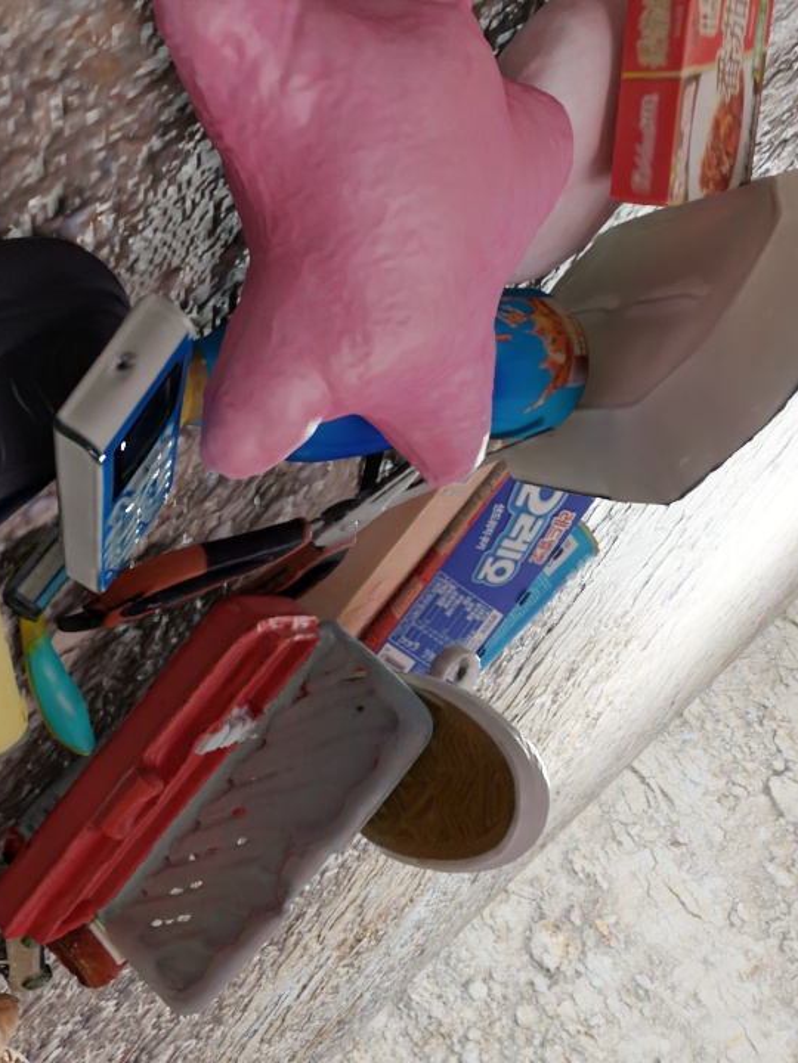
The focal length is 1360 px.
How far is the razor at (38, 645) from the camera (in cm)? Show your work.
Edges: (45, 535), (82, 755)
Physical span parallel to the image plane ≈ 8.9 cm
Span in the image = sqrt((82 - 45)^2 + (755 - 535)^2) = 223 px
Depth = focal length * physical span / span in the image = 1360 * 8.9 / 223 = 54.3 cm
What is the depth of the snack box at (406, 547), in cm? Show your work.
Edges: (491, 464), (350, 633)
Physical span parallel to the image plane ≈ 12.0 cm
Span in the image = sqrt((491 - 350)^2 + (633 - 464)^2) = 220 px
Depth = focal length * physical span / span in the image = 1360 * 12.0 / 220 = 74.2 cm
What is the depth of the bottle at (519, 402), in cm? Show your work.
Edges: (208, 371), (574, 320)
Physical span parallel to the image plane ≈ 14.1 cm
Span in the image = sqrt((574 - 208)^2 + (371 - 320)^2) = 370 px
Depth = focal length * physical span / span in the image = 1360 * 14.1 / 370 = 51.8 cm
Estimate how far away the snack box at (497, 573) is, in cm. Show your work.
Edges: (569, 495), (400, 671)
Physical span parallel to the image plane ≈ 14.2 cm
Span in the image = sqrt((569 - 400)^2 + (671 - 495)^2) = 244 px
Depth = focal length * physical span / span in the image = 1360 * 14.2 / 244 = 79.1 cm
